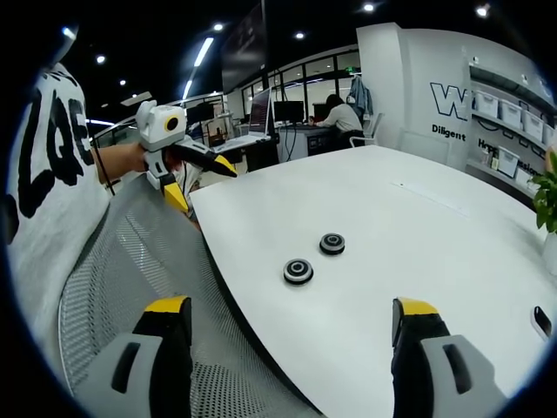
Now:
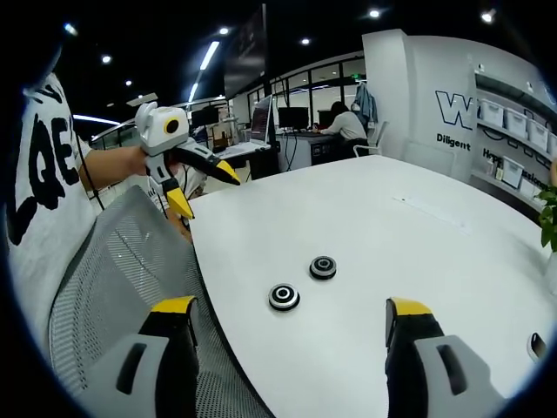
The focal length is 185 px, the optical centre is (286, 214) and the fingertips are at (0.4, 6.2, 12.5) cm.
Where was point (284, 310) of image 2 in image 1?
[298, 283]
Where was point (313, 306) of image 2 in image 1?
[325, 280]
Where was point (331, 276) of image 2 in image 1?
[340, 251]
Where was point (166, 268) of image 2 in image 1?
[174, 256]
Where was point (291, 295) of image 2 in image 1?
[305, 269]
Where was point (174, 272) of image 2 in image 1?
[182, 259]
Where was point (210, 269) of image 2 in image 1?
[220, 252]
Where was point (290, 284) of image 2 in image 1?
[303, 259]
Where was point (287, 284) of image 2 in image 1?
[301, 259]
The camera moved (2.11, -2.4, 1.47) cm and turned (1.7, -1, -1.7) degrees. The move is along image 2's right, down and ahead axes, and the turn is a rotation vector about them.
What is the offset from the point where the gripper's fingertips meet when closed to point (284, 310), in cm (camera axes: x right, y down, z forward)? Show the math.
Same point in image 1: (298, 283)
Lens distortion: too large to triangulate
Depth ≈ 22.8 cm
Right of the camera ≈ -0.3 cm
Down from the camera ≈ 13.1 cm
Offset = (right, down, depth) − fingertips = (-0.3, 13.1, 22.8) − (0.4, 6.2, 12.5) = (-0.7, 6.9, 10.3) cm
Between the fingers? no
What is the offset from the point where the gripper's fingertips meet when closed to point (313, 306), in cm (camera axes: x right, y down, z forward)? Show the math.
Same point in image 1: (325, 280)
Lens distortion: too large to triangulate
Depth ≈ 23.9 cm
Right of the camera ≈ 3.9 cm
Down from the camera ≈ 13.1 cm
Offset = (right, down, depth) − fingertips = (3.9, 13.1, 23.9) − (0.4, 6.2, 12.5) = (3.5, 6.9, 11.4) cm
Between the fingers? no
